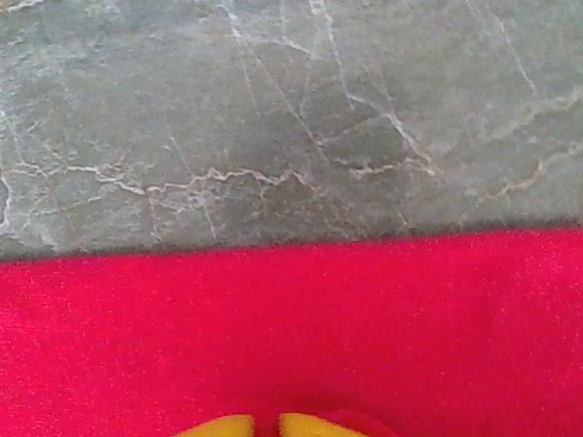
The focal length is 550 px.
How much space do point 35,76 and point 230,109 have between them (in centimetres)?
4.1

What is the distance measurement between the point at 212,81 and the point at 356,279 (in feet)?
0.155

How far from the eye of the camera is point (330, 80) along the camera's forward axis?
0.105 metres

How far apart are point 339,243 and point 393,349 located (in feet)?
0.075

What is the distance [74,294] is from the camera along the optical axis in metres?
0.110

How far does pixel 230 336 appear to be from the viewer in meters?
0.107

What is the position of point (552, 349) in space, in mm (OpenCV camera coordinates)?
(48, 24, 101)

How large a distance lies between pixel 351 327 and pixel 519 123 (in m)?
0.049

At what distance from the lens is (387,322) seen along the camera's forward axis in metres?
0.104

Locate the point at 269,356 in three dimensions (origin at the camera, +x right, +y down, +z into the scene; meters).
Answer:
(-0.004, 0.027, 0.106)

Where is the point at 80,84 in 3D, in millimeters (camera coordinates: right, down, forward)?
(-42, -27, 109)

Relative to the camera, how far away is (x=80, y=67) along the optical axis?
108 mm

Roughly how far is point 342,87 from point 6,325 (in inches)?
3.31

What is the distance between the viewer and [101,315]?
0.357 feet

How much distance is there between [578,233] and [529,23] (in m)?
0.039

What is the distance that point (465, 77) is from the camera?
0.104 m

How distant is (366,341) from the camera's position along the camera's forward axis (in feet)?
0.342

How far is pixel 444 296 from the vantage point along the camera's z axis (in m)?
0.102
